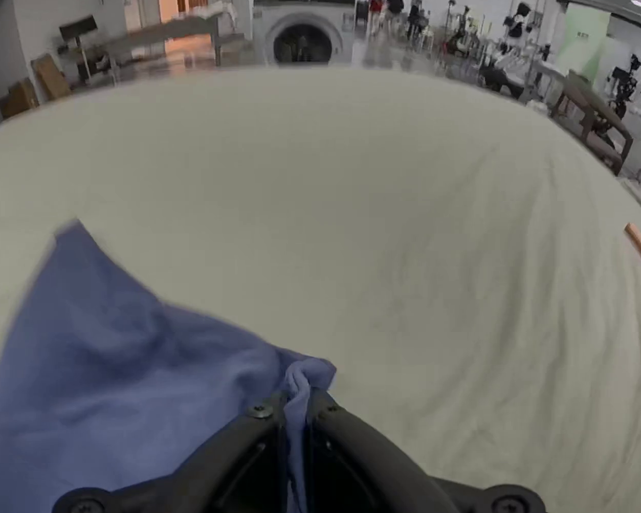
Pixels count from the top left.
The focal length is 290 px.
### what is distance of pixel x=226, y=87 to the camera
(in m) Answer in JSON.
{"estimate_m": 0.503}

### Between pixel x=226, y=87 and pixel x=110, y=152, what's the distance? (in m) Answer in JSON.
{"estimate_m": 0.288}

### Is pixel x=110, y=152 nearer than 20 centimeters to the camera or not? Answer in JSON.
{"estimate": false}

